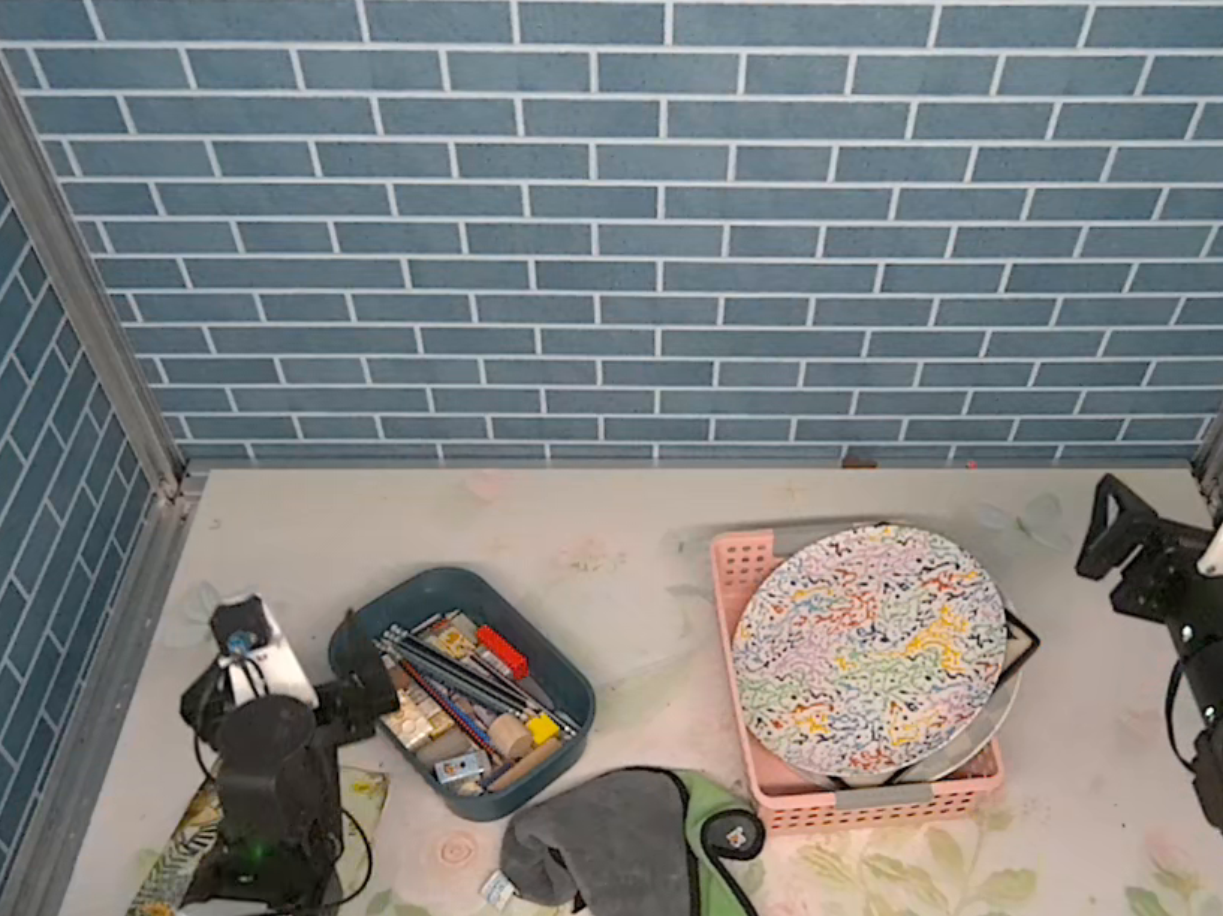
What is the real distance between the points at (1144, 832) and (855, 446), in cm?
50.6
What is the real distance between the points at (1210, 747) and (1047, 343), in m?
0.612
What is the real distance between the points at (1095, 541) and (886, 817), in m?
0.312
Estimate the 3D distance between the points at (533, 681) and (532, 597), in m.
0.108
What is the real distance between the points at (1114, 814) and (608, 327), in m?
0.667
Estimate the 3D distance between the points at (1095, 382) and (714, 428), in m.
0.413
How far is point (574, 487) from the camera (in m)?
1.226
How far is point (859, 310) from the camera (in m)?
1.109
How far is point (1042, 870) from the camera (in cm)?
93.8
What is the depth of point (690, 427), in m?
1.235
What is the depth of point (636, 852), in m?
0.911
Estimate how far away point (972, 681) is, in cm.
93.3
